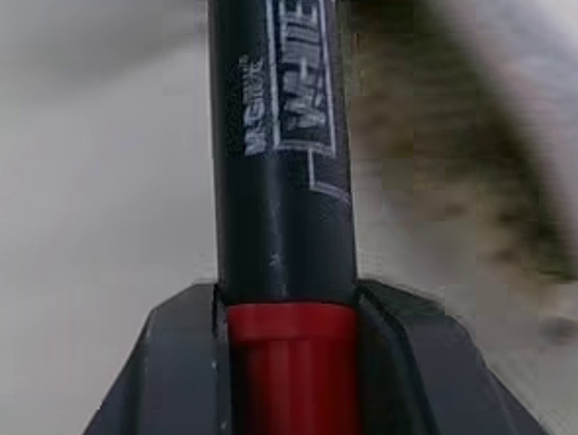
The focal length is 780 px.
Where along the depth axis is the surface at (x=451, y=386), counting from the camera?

2.8 in

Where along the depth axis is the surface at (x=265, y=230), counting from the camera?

3.6 in

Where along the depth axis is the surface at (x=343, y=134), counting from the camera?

3.9 in

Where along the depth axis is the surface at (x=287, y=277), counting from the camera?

3.5 in

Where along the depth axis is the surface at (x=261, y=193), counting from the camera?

3.6 in

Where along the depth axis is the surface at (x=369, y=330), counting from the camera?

3.4 in

